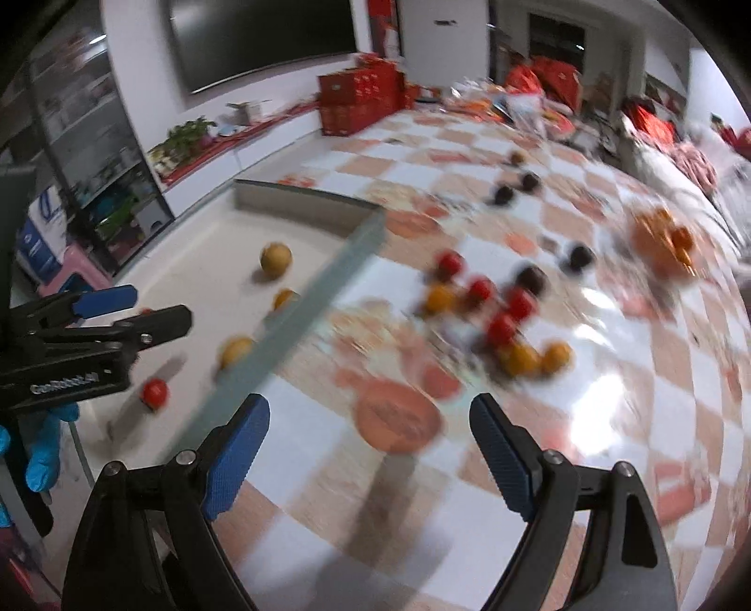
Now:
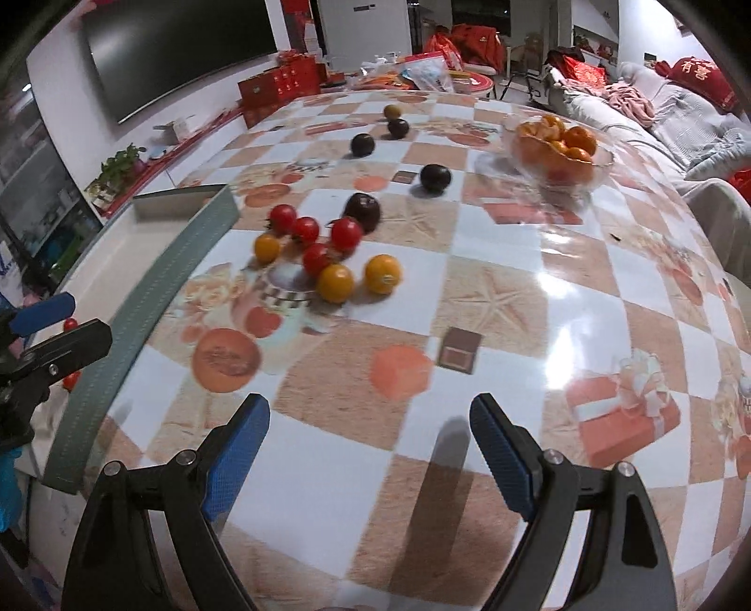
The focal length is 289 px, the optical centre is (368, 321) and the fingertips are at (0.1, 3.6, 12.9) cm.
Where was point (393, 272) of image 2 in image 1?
[569, 358]
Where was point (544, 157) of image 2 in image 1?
[656, 251]
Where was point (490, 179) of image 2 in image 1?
[613, 263]
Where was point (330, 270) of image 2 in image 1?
[517, 344]
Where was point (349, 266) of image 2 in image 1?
[531, 342]
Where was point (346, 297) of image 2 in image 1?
[524, 373]
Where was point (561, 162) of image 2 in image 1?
[669, 261]
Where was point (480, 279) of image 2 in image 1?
[616, 371]
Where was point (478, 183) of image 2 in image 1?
[606, 266]
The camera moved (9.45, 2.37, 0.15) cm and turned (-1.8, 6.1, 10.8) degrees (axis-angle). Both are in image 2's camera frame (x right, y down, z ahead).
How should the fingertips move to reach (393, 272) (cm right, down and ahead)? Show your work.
Same point in image 1: (569, 358)
Lens distortion: too large to triangulate
Depth ≈ 15.5 cm
Right of the camera = (x - centre x) × depth / focal length = (393 - 368) × 15.5 / 289 = 1.3 cm
Down from the camera = (y - centre y) × depth / focal length = (272 - 321) × 15.5 / 289 = -2.6 cm
Offset = (right, down, depth) - fingertips = (1.3, -2.6, 15.5) - (0.1, 3.6, 12.9) = (1.2, -6.2, 2.6) cm
Would the fingertips close on that exact spot? no
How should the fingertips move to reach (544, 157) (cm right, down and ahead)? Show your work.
Same point in image 1: (656, 251)
Lens distortion: too large to triangulate
Depth ≈ 18.2 cm
Right of the camera ≈ 15.0 cm
Down from the camera ≈ -14.0 cm
Offset = (right, down, depth) - fingertips = (15.0, -14.0, 18.2) - (0.1, 3.6, 12.9) = (14.9, -17.6, 5.3) cm
Would the fingertips close on that exact spot? no
